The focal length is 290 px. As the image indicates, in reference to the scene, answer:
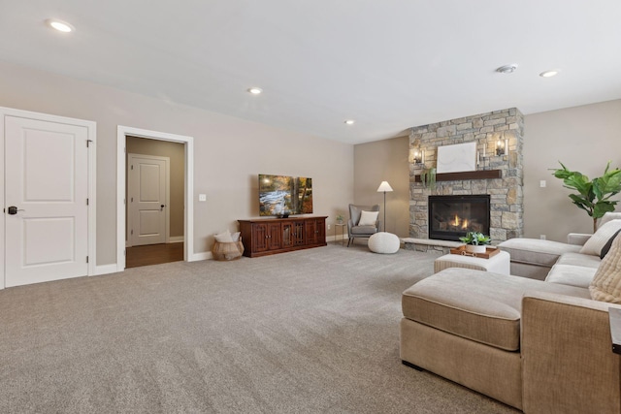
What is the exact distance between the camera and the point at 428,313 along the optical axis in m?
1.62

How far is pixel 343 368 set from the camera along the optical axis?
170 cm

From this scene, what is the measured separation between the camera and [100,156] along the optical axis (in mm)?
3916

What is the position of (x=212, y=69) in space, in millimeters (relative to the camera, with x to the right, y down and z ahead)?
(-1159, -1621, 3408)

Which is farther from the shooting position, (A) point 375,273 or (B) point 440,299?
(A) point 375,273

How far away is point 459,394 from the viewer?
4.88ft

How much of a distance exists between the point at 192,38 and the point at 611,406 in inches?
145

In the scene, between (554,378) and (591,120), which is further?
(591,120)

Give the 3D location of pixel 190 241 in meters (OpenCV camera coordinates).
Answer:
(-1.99, 0.58, 4.80)

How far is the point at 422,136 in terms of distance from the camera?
598 cm

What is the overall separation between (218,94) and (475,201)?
4.80m

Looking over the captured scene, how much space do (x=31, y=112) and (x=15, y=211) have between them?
117 centimetres

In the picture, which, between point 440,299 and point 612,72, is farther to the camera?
point 612,72

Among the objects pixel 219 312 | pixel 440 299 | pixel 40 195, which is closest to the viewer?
pixel 440 299

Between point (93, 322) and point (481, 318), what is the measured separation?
281 cm

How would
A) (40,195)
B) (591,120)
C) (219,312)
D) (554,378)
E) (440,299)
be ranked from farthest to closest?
(591,120) > (40,195) > (219,312) > (440,299) > (554,378)

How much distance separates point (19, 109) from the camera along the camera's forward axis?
3.37 meters

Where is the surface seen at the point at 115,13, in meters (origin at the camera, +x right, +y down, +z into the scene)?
(-1.60, -1.60, 2.39)

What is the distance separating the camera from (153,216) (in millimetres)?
6898

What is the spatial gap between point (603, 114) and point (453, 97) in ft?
7.99

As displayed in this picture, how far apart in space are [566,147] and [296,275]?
491 centimetres

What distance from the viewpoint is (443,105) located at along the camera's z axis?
15.3 feet

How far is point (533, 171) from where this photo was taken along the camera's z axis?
5105 mm
